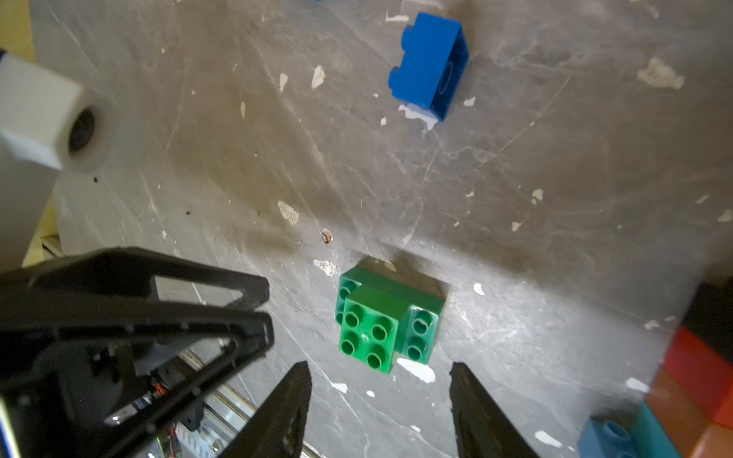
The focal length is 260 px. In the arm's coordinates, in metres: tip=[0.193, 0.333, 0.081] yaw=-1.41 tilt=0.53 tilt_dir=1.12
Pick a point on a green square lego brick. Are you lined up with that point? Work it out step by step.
Green square lego brick: pixel (375, 310)
Spot straight below the gripper: (418, 313)
Gap right in the image ~ -0.018 m
Gap up in the image ~ 0.005 m
Image right, in the arm's axes = (cos(yaw), sin(yaw)) = (cos(-1.41), sin(-1.41)) = (0.160, -0.987)
Image up, in the arm's axes = (-sin(yaw), cos(yaw)) = (0.987, 0.160)
Move = gap right * image right + gap up * image up = -0.018 * (0.160, -0.987) + 0.005 * (0.987, 0.160) = (0.002, 0.019) m
Goal = tip + move = (0.193, 0.333) + (0.002, 0.019) = (0.195, 0.352) m
Length of the move = sqrt(0.002**2 + 0.019**2) = 0.019 m
Lined up (within 0.02 m)? 0.019 < 0.02, so yes
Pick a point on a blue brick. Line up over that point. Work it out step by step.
Blue brick: pixel (423, 81)
Spot straight below the gripper: (418, 313)
Gap right in the image ~ 0.002 m
Gap up in the image ~ 0.107 m
Image right, in the arm's axes = (cos(yaw), sin(yaw)) = (cos(-1.41), sin(-1.41)) = (0.160, -0.987)
Image up, in the arm's axes = (-sin(yaw), cos(yaw)) = (0.987, 0.160)
Move = gap right * image right + gap up * image up = 0.002 * (0.160, -0.987) + 0.107 * (0.987, 0.160) = (0.106, 0.015) m
Goal = tip + move = (0.193, 0.333) + (0.106, 0.015) = (0.299, 0.348) m
Length of the move = sqrt(0.106**2 + 0.015**2) = 0.107 m
Lined up already (within 0.02 m)? 0.107 >= 0.02, so no
